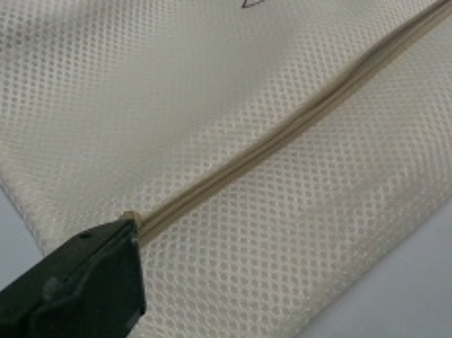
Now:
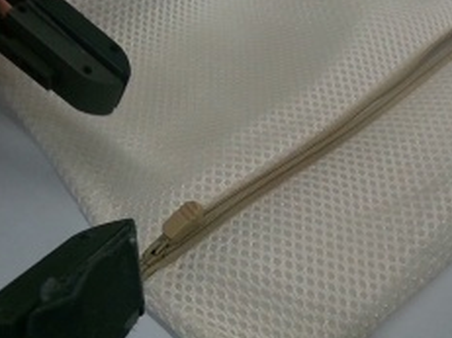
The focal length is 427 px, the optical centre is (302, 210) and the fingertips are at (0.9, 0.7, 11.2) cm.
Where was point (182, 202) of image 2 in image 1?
[122, 212]
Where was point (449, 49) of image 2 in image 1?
[382, 57]
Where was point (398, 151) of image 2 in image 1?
[331, 154]
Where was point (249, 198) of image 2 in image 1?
[188, 205]
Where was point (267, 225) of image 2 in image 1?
[203, 230]
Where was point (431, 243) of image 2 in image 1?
[361, 239]
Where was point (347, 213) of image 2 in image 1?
[281, 215]
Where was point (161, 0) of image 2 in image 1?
[108, 23]
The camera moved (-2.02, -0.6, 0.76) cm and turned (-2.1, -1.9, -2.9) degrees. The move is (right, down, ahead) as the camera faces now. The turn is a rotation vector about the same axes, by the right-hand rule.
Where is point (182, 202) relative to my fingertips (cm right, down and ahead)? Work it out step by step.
Same point in image 1: (122, 212)
Lens distortion: small
Without the rotation = (122, 212) rotated by (2.1, 1.9, 2.9) degrees = (139, 188)
Disparity in x = 139 − 182 = -43 px
Pixels from centre = 139 − 302 = -163 px
Depth = (focal length × move right − pixels from centre × move ahead) ÷ disparity = (427 × (-2.02) − (-163) × 0.76) ÷ (-43) = (-862.54 − (-123.88)) ÷ (-43) = -738.66 ÷ (-43) = 17.2 cm
Right of the camera = (x − centre x) × depth ÷ focal length = (182 − 302) × 17.2 ÷ 427 = -4.8 cm
Down from the camera = (y − centre y) × depth ÷ focal length = (202 − 210) × 17.2 ÷ 427 = -0.3 cm
Offset = (right, down, depth) − fingertips = (-4.8, -0.3, 17.2) − (0.9, 0.7, 11.2) = (-5.7, -1.0, 6.0) cm
Between the fingers? no
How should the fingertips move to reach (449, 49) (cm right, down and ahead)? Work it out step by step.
Same point in image 1: (382, 57)
Lens distortion: small
Without the rotation = (382, 57) rotated by (2.1, 1.9, 2.9) degrees = (406, 43)
Disparity in x = 406 − 449 = -43 px
Pixels from centre = 406 − 302 = 104 px
Depth = (focal length × move right − pixels from centre × move ahead) ÷ disparity = (427 × (-2.02) − 104 × 0.76) ÷ (-43) = (-862.54 − 79.04) ÷ (-43) = -941.58 ÷ (-43) = 21.9 cm
Right of the camera = (x − centre x) × depth ÷ focal length = (449 − 302) × 21.9 ÷ 427 = 7.5 cm
Down from the camera = (y − centre y) × depth ÷ focal length = (49 − 210) × 21.9 ÷ 427 = -8.3 cm
Offset = (right, down, depth) − fingertips = (7.5, -8.3, 21.9) − (0.9, 0.7, 11.2) = (6.6, -9.0, 10.7) cm
Between the fingers? no
